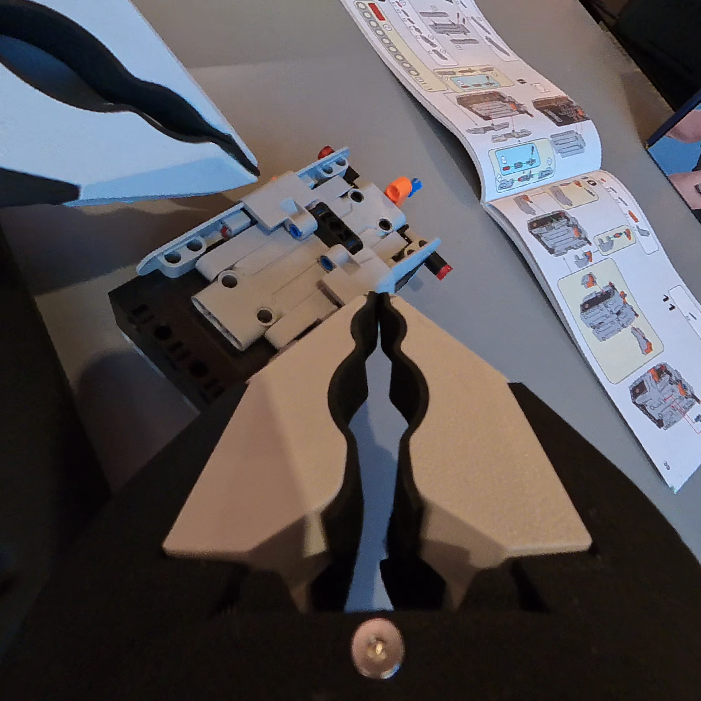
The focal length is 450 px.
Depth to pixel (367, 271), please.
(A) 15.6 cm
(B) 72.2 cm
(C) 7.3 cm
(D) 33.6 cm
(A) 15.6 cm

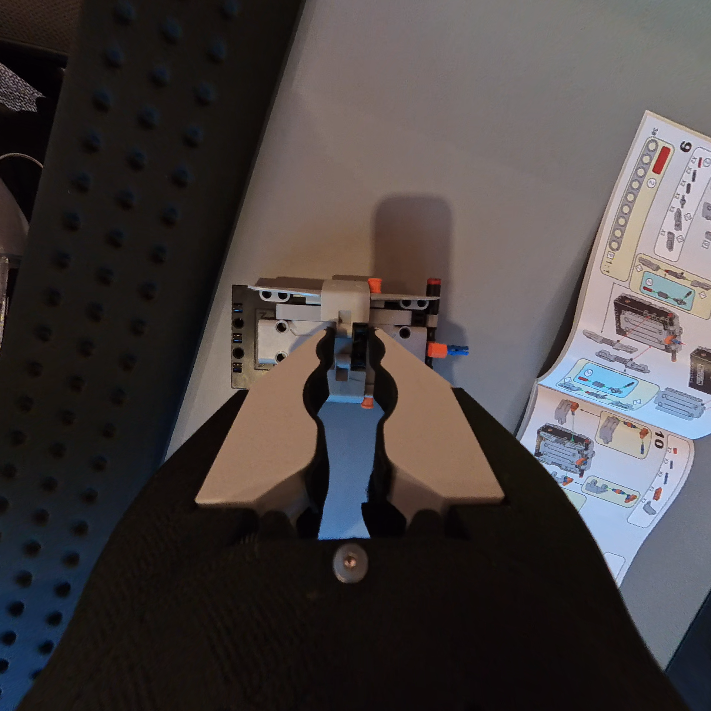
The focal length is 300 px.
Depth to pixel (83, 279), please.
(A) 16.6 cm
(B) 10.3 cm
(A) 16.6 cm

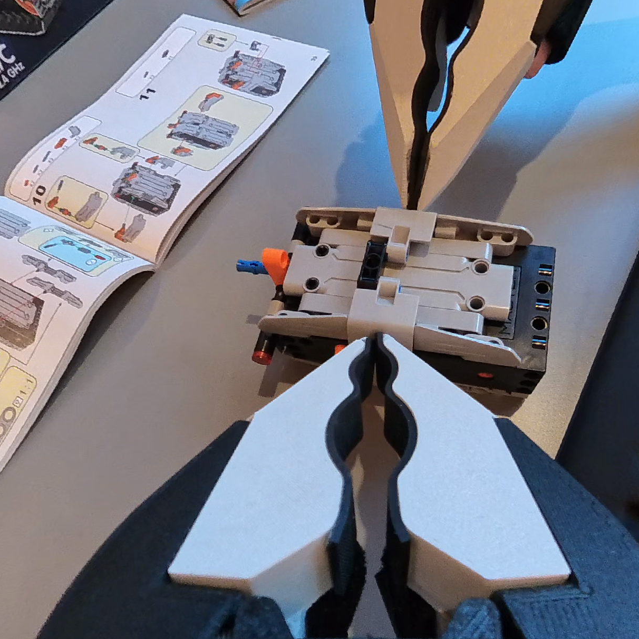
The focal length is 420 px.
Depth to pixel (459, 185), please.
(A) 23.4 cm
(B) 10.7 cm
(A) 23.4 cm

